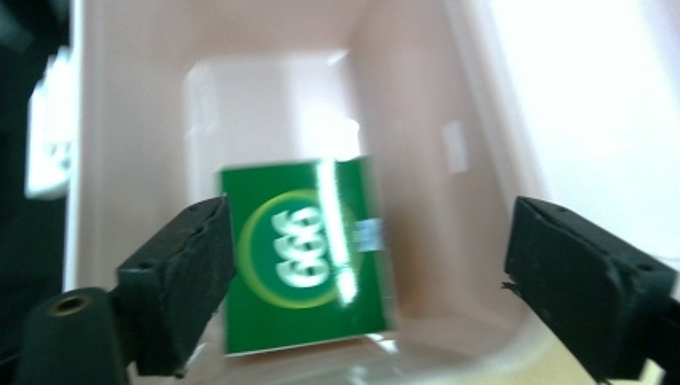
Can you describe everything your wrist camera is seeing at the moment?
I'm looking down into a pale, pinkish-white bin with a shiny green box lying at the bottom. The box has a yellow-green ring and white looping markings on its face, and light is glaring off it. My two black gripper fingers are at the left and right of the view, and the image is rather blurry.

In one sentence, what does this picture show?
A robot gripper's two black fingers are held open above a pale bin containing a glossy green box with a white design inside a yellow-green ring.

What's the 3D distance point (573, 32) to the packet near (308, 260)? Round it.
0.32 m

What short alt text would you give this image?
Green box in a pale bin below gripper

Distance of point (217, 149) from the lens? Round it.
0.26 m

